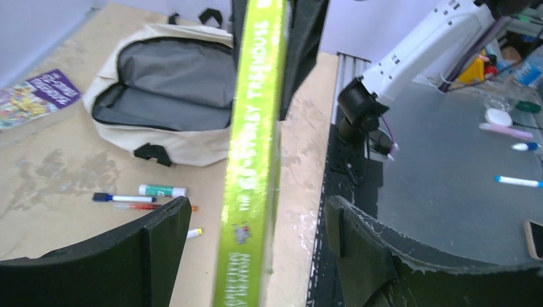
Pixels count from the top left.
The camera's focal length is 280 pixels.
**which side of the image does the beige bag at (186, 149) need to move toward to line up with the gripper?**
right

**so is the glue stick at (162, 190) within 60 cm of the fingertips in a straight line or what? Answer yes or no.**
yes

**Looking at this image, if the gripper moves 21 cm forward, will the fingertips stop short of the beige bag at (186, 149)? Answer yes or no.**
yes

